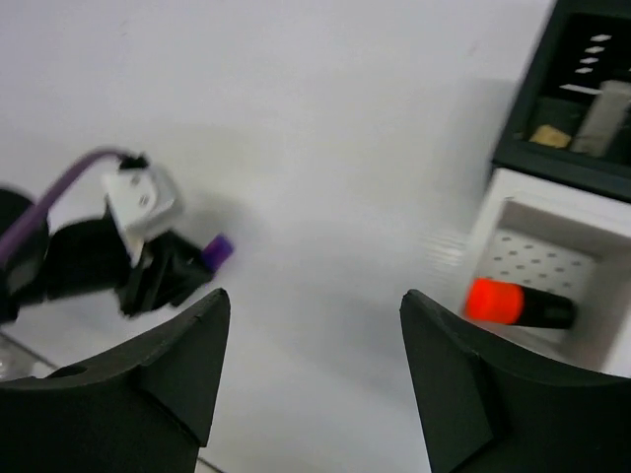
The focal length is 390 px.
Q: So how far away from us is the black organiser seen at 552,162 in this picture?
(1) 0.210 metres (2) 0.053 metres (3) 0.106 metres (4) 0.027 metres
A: 1
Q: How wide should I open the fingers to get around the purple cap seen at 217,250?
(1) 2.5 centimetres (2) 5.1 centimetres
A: 1
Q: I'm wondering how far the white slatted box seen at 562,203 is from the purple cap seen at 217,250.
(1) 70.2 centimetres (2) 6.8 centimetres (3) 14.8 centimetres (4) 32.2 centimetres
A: 4
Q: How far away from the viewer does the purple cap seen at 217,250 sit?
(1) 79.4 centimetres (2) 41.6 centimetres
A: 2
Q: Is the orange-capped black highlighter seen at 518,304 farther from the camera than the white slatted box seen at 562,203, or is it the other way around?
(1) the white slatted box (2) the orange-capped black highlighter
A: 2
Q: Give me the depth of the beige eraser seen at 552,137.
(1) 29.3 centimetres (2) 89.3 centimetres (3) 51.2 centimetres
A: 1
